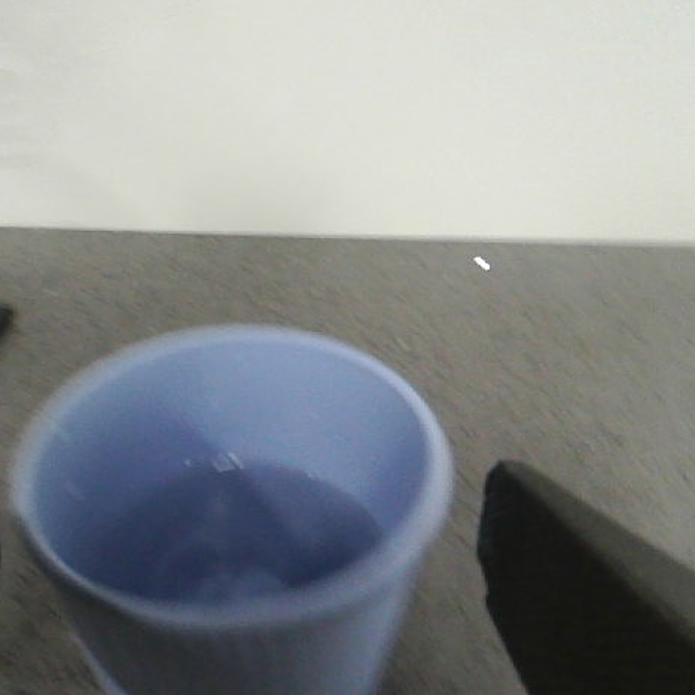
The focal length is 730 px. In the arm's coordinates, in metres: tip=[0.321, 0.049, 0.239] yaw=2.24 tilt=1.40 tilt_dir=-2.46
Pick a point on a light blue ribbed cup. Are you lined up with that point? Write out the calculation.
Light blue ribbed cup: at (247, 401)
Going straight down, the gripper lands: below the picture
Offset right in the picture ~ -0.001 m
Offset up in the picture ~ 0.060 m
Picture right, in the arm's axes = (cos(yaw), sin(yaw)) = (cos(2.24), sin(2.24)) = (-0.620, 0.784)
Picture up, in the arm's axes = (-sin(yaw), cos(yaw)) = (-0.784, -0.620)
Move = offset right * picture right + offset up * picture up = -0.001 * (-0.620, 0.784) + 0.060 * (-0.784, -0.620) = (-0.046, -0.038) m
New position = tip + move = (0.321, 0.049) + (-0.046, -0.038) = (0.275, 0.011) m
Length of the move = sqrt((-0.046)**2 + (-0.038)**2) = 0.060 m
Lined up (within 0.02 m)? 0.060 >= 0.02, so no
